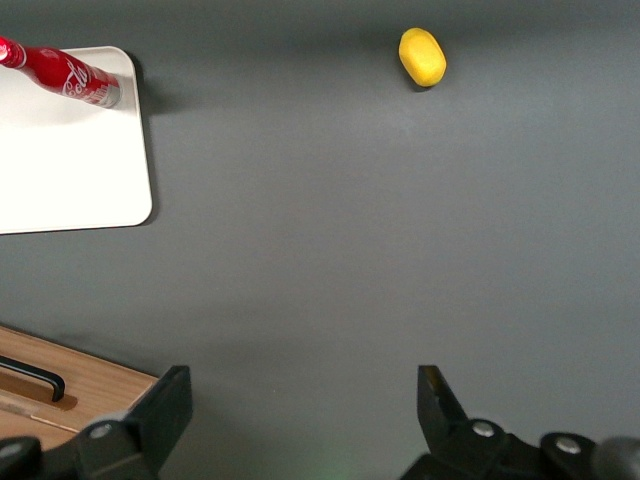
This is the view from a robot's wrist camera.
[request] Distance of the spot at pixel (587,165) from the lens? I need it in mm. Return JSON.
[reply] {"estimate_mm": 599}
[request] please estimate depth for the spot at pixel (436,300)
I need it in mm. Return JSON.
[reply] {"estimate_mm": 634}
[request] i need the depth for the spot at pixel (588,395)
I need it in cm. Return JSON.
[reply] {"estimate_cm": 65.9}
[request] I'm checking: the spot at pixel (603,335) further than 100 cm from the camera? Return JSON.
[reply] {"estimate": false}
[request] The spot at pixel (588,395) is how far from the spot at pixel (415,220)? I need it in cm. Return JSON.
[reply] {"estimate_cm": 43.5}
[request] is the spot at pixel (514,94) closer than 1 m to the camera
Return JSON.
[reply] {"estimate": true}
